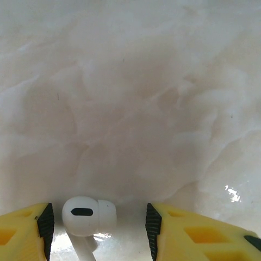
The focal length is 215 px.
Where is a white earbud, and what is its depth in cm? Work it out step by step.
Location: (88, 214)
Edge pixels: (66, 228), (113, 228)
Apparent size = 113 - 66 = 47 px
Real size: about 2.0 cm
Distance = focal length * real size / apparent size = 215 * 2.0 / 47 = 9.1 cm
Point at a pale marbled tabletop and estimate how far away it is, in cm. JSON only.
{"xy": [99, 98], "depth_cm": 8.7}
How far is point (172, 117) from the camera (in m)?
0.09
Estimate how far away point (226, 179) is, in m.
0.09
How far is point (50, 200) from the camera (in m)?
0.10
